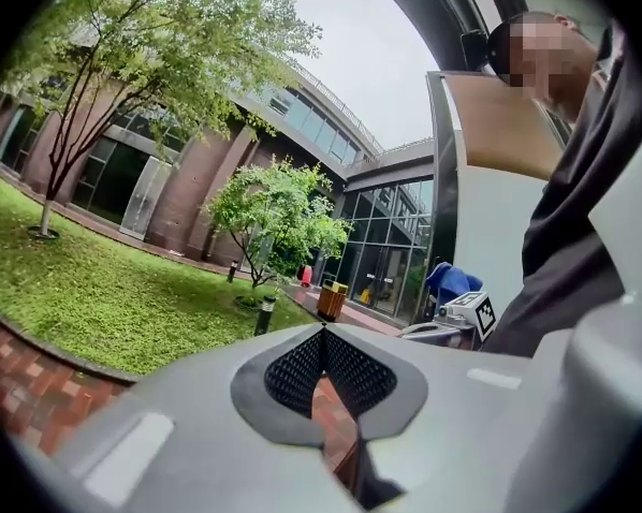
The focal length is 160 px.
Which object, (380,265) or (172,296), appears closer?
(172,296)

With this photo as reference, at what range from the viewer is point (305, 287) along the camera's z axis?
6472 mm

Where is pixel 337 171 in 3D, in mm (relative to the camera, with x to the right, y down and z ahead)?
(774, -3949, 6905)

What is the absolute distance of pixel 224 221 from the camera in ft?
7.639

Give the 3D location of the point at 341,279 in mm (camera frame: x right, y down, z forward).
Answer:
(888, 984, 6820)

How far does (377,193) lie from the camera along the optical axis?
628.3 cm

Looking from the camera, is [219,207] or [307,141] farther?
[307,141]

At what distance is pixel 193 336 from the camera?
4.189 feet

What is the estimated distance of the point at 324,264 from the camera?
294.92 inches

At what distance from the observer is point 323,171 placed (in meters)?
6.937

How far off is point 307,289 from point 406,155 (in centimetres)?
624.3

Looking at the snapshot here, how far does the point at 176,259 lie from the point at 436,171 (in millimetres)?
5417

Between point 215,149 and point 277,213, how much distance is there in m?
4.771

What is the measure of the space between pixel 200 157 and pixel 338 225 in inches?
208.48

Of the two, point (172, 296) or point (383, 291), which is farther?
point (383, 291)

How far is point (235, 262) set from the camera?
3816 millimetres

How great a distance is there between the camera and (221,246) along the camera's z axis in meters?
4.937

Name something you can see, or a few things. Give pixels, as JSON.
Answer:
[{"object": "door", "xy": [491, 236]}]
